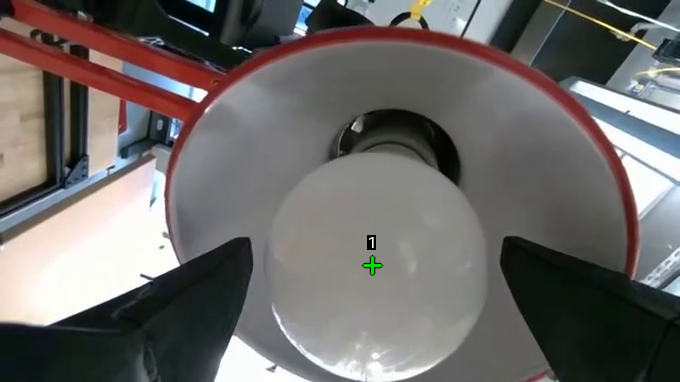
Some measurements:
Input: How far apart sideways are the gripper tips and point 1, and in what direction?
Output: Left 0.4 cm.
